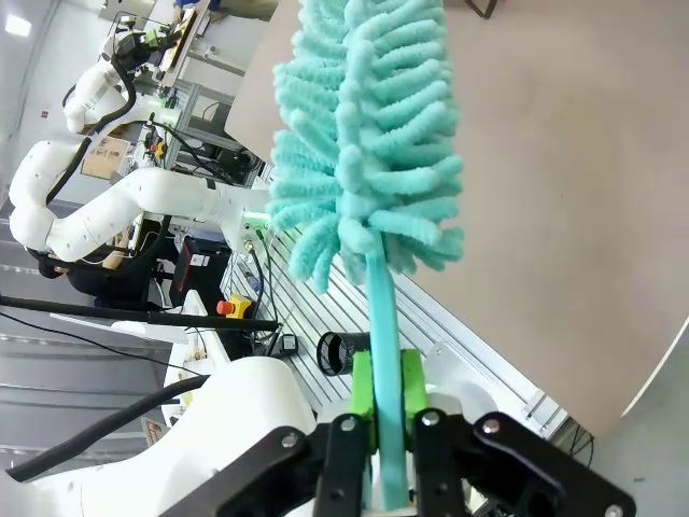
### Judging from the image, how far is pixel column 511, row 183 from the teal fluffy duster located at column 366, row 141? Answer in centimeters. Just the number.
36

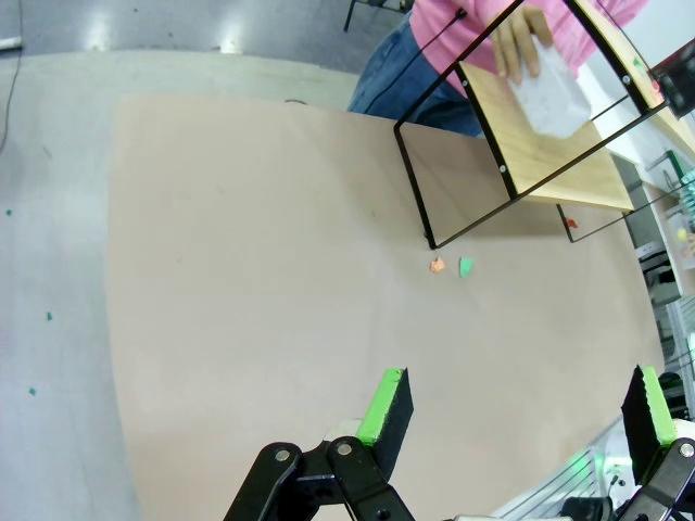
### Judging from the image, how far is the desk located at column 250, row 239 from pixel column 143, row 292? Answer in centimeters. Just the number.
14

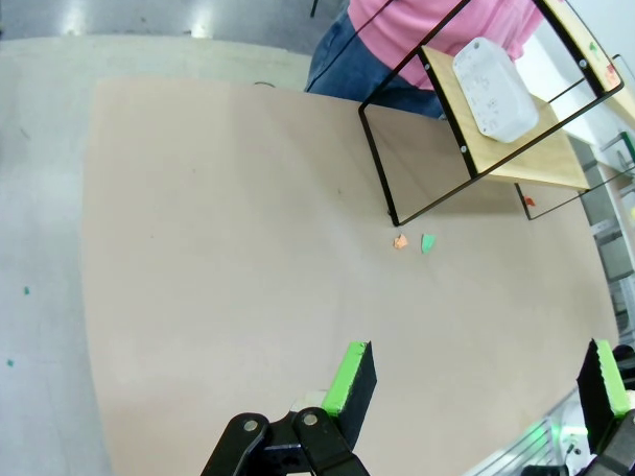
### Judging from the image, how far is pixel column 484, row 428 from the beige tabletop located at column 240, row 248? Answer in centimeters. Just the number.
46

